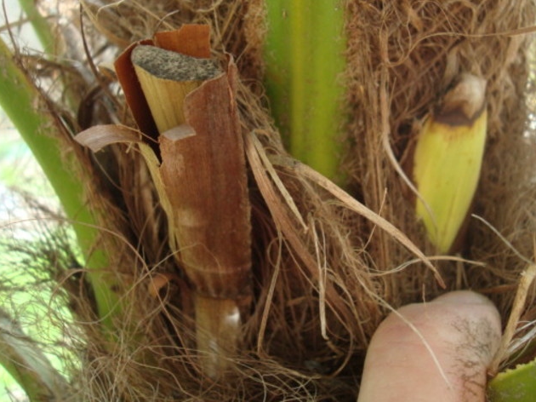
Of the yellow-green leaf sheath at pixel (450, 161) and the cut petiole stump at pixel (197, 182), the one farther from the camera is the yellow-green leaf sheath.
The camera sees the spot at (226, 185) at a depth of 0.186 m.
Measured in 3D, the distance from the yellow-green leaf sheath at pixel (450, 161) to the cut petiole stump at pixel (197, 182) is 0.061 m.
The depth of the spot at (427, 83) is 0.218 m.
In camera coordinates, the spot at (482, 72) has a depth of 0.222 m.
